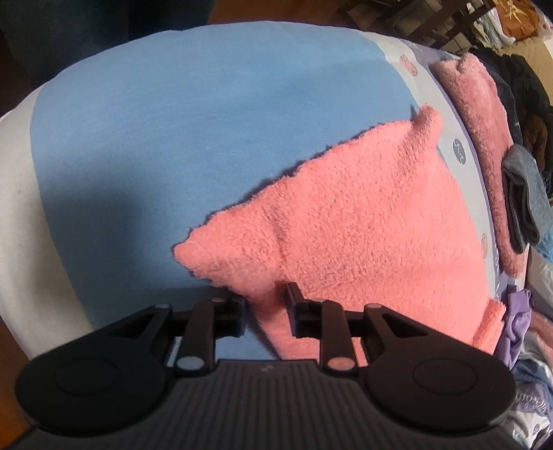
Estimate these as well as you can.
The distance between the camera and the point at (x=210, y=205) comes out to 18.3 cm.
The camera is separated from the blue sheet near (x=207, y=103) by 19.3 cm.
In camera coordinates, the point at (x=162, y=223) has a depth of 17.0 cm.
The point at (x=381, y=56) appears at a camera distance of 29.8 cm.
